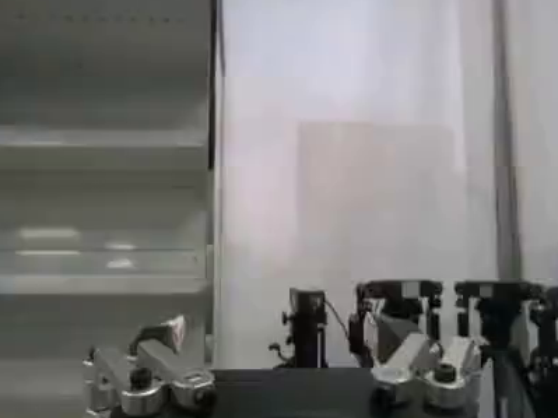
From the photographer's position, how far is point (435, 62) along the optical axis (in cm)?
183.2

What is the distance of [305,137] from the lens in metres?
1.72

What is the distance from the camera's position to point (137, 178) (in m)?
1.45

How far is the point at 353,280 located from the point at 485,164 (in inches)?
27.40

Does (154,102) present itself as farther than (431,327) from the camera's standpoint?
Yes

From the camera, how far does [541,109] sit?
6.087 feet

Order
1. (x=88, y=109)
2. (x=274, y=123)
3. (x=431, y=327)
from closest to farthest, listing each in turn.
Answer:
(x=431, y=327) < (x=88, y=109) < (x=274, y=123)

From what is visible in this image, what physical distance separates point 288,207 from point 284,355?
510mm

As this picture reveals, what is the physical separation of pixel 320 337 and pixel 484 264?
98.5cm

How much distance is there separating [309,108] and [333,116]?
3.70 inches

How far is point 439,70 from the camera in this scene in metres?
1.83

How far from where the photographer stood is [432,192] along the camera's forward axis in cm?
175.3

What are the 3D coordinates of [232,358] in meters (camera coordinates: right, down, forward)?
(-0.151, 0.487, 1.482)

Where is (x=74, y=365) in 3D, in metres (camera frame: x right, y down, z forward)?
(-0.600, 0.459, 1.319)

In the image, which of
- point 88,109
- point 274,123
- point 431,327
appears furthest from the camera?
point 274,123

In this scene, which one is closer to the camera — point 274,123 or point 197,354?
point 197,354

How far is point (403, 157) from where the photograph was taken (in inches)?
69.23

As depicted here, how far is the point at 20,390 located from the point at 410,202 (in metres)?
1.43

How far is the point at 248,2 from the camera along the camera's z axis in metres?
1.79

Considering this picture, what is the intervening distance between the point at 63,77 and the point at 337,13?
1030 millimetres

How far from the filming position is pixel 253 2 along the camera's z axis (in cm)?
178.9

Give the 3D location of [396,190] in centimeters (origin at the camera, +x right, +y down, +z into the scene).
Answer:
(43.4, -6.6, 173.4)

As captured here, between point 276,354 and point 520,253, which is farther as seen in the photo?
point 520,253
